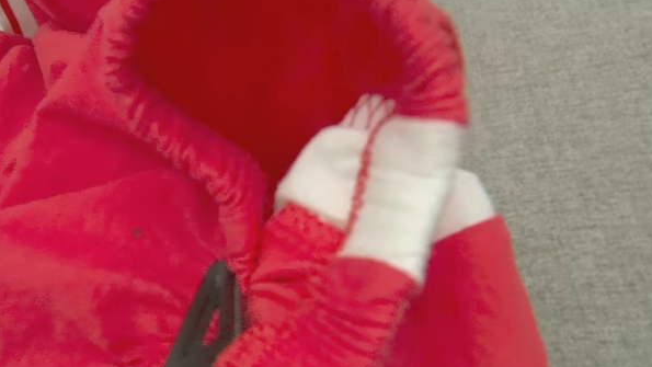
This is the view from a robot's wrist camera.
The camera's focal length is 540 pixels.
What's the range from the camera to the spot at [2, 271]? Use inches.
4.2 inches or so.
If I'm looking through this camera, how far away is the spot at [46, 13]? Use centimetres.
It's roughly 16.9 centimetres from the lens.
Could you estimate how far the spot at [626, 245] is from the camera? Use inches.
The depth is 5.9 inches.
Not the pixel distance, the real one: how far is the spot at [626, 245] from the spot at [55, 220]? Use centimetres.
I'd say 14.2 centimetres.
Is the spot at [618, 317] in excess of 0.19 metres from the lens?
No
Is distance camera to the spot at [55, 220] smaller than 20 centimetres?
Yes
